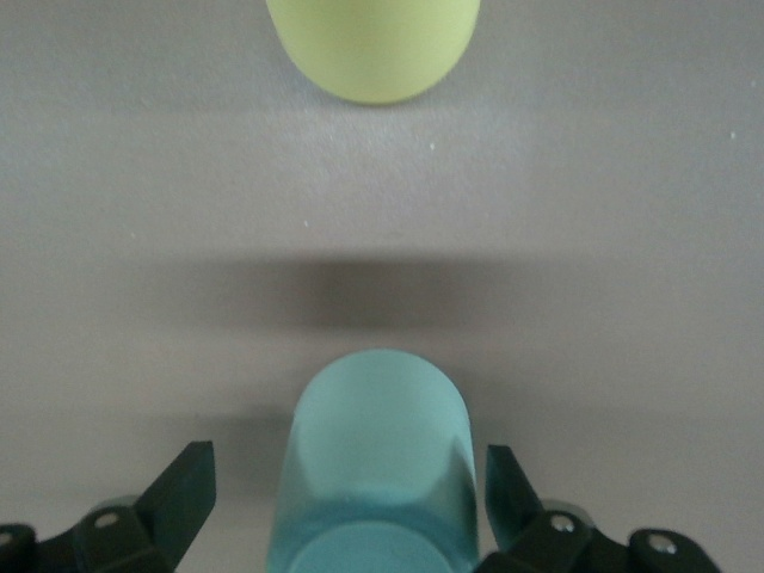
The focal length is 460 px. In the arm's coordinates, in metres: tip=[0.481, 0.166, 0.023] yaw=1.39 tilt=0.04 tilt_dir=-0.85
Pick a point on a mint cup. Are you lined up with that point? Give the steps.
Mint cup: pixel (377, 484)
Spot straight below the gripper: (354, 456)
Error right in the image ~ 0.010 m
Error up in the image ~ 0.017 m (measured parallel to the ground, though from here the point appears below the landing spot)
Image right, in the arm's axes = (cos(yaw), sin(yaw)) = (cos(1.39), sin(1.39)) = (0.180, 0.984)
Image up, in the arm's axes = (-sin(yaw), cos(yaw)) = (-0.984, 0.180)
Move = error right * image right + error up * image up = 0.010 * (0.180, 0.984) + 0.017 * (-0.984, 0.180) = (-0.015, 0.013) m
Target = tip + move = (0.481, 0.166) + (-0.015, 0.013) = (0.466, 0.179) m
Length of the move = sqrt((-0.015)**2 + 0.013**2) = 0.01985 m
Lined up (within 0.02 m)? 0.01985 < 0.02, so yes
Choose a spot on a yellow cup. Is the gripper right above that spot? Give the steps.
Yellow cup: pixel (367, 50)
Spot straight below the gripper: (354, 456)
Error right in the image ~ 0.008 m
Error up in the image ~ 0.131 m
Image right, in the arm's axes = (cos(yaw), sin(yaw)) = (cos(1.39), sin(1.39)) = (0.180, 0.984)
Image up, in the arm's axes = (-sin(yaw), cos(yaw)) = (-0.984, 0.180)
Move = error right * image right + error up * image up = 0.008 * (0.180, 0.984) + 0.131 * (-0.984, 0.180) = (-0.127, 0.031) m
Target = tip + move = (0.481, 0.166) + (-0.127, 0.031) = (0.354, 0.197) m
Length of the move = sqrt((-0.127)**2 + 0.031**2) = 0.131 m
Lined up (within 0.02 m)? 0.131 >= 0.02, so no
